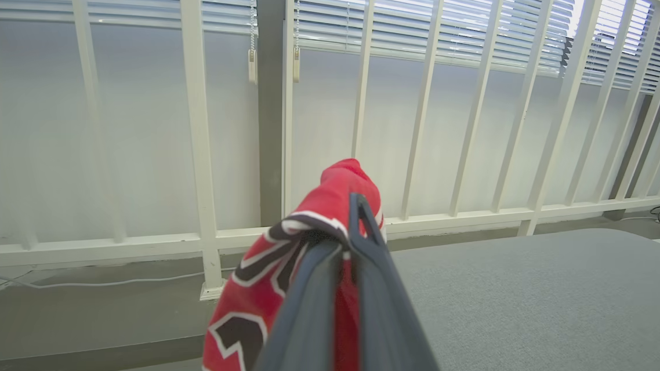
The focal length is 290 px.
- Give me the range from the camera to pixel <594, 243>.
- Depth: 60.9 cm.
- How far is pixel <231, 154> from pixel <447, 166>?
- Around 78.1 cm.
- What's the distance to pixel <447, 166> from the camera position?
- Looks like 105.7 cm.
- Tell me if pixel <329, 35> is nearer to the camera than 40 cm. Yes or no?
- No
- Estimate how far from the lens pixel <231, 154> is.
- Estimated at 95.3 cm.
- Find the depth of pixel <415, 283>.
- I'd say 42.5 cm.
